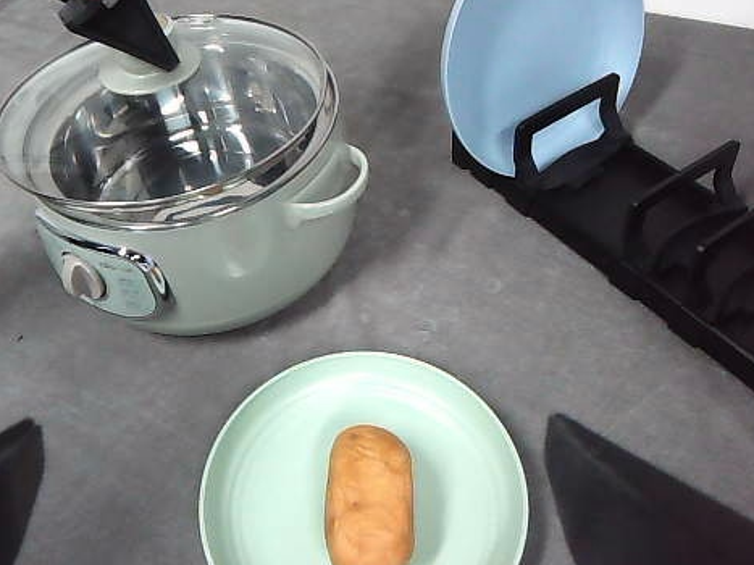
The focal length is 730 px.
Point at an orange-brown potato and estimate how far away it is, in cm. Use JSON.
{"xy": [368, 509], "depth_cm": 41.1}
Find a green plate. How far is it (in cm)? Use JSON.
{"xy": [265, 478], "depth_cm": 47.9}
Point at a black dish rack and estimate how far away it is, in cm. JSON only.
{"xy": [677, 242], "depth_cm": 54.4}
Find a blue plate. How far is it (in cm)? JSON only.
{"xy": [548, 16], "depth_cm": 59.6}
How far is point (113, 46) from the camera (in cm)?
51.3
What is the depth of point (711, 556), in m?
0.08
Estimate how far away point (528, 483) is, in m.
0.46
